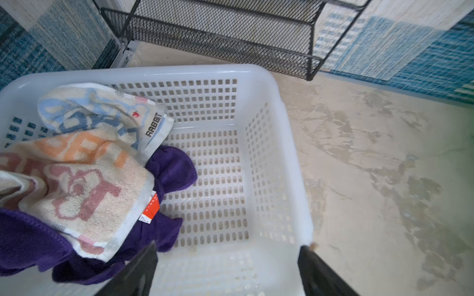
The separation between the fingertips and the purple towel @ (171,169) measures 198 millimeters.
Centering the claw on the white basket @ (179,70) means moving it 61 millimeters left and 69 millimeters up.
The TCP must translate sideways to align with the whitish RABBIT towel @ (84,179), by 157 millimeters left.
Measured along the approach axis, the fingertips are short of the white basket @ (179,70) by 181 millimeters.
Depth-wise, along the approach, the whitish RABBIT towel @ (84,179) lies in front of the fingers by 89 millimeters.
